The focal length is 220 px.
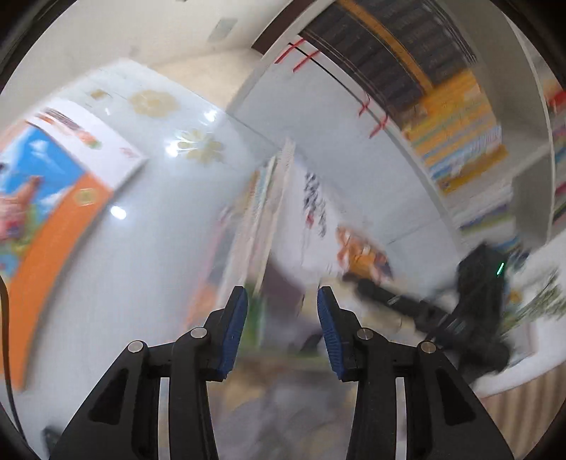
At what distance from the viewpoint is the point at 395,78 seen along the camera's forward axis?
236mm

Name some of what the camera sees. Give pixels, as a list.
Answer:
- white top band [100, 137]

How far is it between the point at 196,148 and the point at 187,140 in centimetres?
1.9

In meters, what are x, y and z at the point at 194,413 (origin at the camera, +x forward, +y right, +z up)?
(0.041, -0.023, -0.048)

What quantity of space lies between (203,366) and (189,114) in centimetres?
34.8

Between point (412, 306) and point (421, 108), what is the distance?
0.358 meters

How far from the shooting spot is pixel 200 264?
0.206 m

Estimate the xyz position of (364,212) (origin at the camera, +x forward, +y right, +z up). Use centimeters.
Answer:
(45.9, 18.5, 5.1)

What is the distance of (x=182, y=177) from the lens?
0.771 ft

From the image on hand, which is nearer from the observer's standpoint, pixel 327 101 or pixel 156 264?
pixel 156 264

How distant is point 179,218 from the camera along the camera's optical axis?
0.213 m

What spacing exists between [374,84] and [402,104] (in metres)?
0.060

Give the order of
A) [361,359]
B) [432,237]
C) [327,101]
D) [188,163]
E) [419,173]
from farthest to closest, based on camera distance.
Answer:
[432,237], [419,173], [327,101], [188,163], [361,359]

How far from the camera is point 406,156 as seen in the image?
13.02 inches

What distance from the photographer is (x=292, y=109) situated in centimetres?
31.1

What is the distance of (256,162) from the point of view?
12.94 inches

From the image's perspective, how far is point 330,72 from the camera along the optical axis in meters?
0.249

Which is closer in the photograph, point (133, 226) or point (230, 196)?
point (133, 226)
